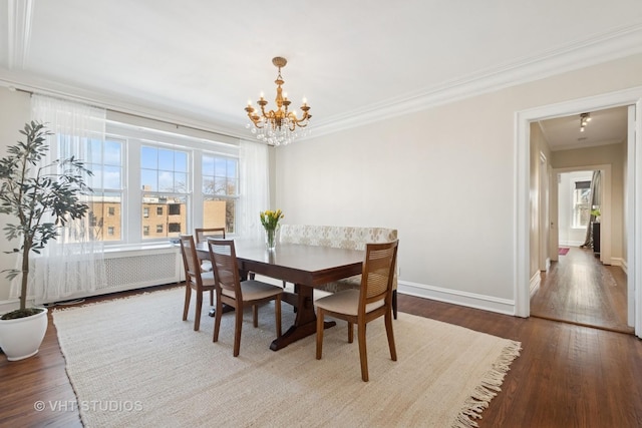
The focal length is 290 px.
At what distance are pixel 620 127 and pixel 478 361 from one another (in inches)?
204

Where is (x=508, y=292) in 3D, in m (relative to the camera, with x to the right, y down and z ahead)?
(2.03, 0.85, 3.19)

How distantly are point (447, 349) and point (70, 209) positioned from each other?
3.37m

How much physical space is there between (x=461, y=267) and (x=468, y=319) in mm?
678

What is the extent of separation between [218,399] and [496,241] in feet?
10.2

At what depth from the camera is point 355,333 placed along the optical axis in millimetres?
2691

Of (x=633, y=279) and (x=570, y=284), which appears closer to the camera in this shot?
(x=633, y=279)

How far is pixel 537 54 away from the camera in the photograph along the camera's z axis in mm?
2816

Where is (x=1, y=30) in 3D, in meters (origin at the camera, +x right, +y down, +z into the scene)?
(-2.67, -1.53, 2.46)

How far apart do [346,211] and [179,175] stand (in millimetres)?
2778

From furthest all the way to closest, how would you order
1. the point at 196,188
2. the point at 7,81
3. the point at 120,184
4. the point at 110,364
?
the point at 196,188 → the point at 120,184 → the point at 7,81 → the point at 110,364

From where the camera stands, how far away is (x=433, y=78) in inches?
132

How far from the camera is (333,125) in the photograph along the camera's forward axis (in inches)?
192

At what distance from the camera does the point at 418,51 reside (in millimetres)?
2789

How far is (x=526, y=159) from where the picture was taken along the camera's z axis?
3.09 m

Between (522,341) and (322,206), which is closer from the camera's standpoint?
(522,341)

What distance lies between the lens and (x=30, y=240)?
2.39m

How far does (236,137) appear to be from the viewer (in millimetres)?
5297

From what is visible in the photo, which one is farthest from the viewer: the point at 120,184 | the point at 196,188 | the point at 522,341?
the point at 196,188

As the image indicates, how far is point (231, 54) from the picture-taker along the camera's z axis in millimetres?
2824

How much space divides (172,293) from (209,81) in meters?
2.77

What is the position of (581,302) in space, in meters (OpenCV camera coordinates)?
(3.16, 1.07, 3.57)

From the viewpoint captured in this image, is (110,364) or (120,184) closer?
(110,364)
